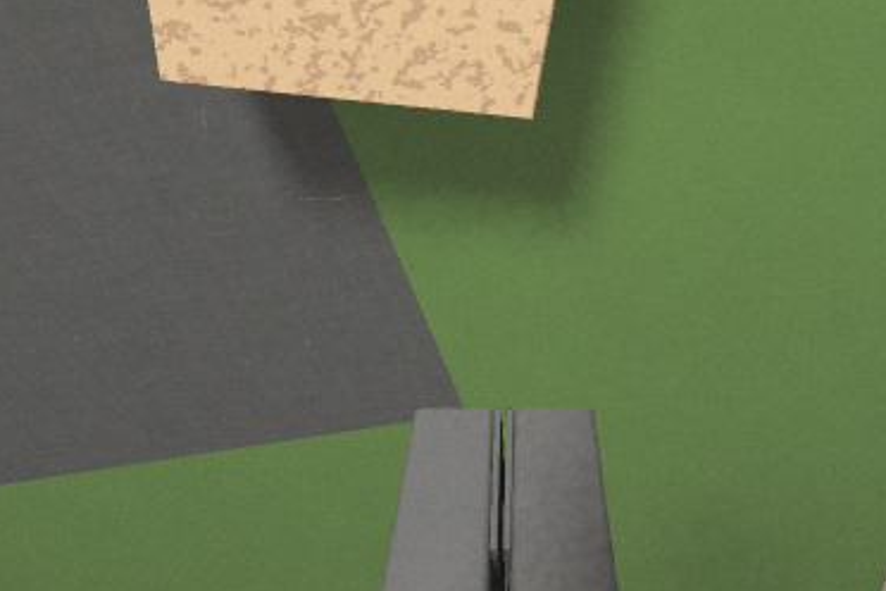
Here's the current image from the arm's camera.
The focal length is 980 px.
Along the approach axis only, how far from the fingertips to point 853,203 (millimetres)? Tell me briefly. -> Along the gripper's pointing direction, point 853,203 lies ahead of the fingertips by 228 mm.
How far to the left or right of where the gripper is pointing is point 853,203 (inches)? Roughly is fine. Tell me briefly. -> The lateral move that lines the hand up with point 853,203 is 5 in right.
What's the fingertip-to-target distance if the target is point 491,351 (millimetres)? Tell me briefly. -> Measured at the fingertips, my distance to point 491,351 is 338 mm.
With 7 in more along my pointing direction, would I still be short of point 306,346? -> yes
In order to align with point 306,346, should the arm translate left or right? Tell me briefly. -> Compared with the jaws, point 306,346 is off to the left.
